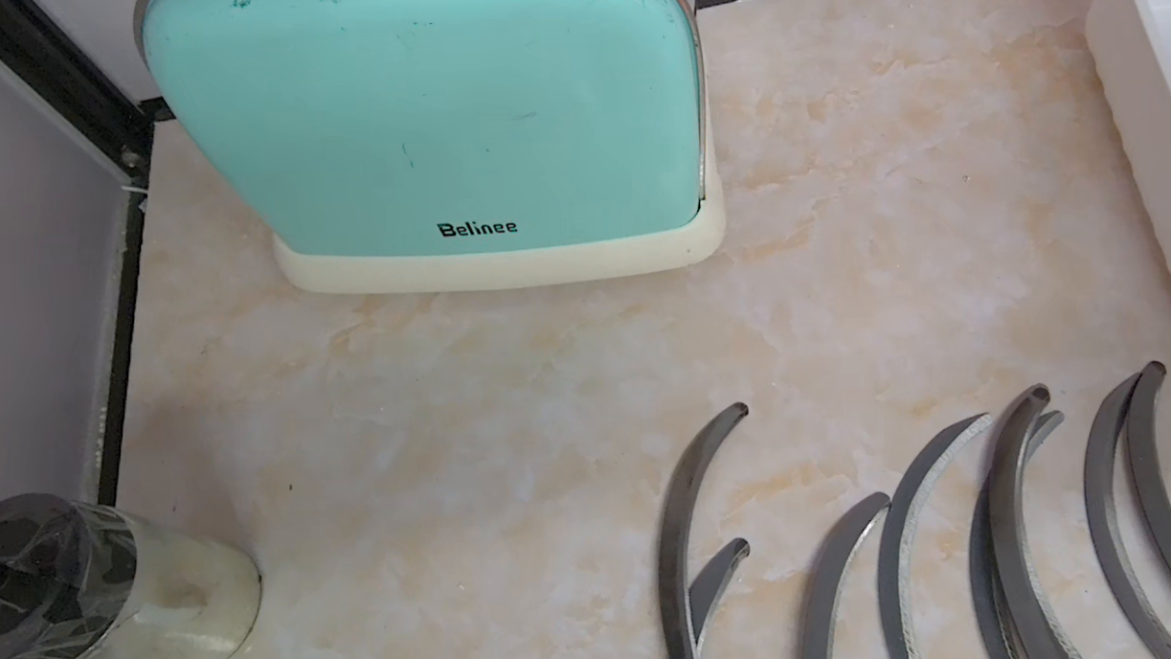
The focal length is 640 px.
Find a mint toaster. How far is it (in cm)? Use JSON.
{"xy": [436, 84], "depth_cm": 27.5}
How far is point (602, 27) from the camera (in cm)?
26.3
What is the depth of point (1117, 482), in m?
0.354
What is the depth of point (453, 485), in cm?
36.3
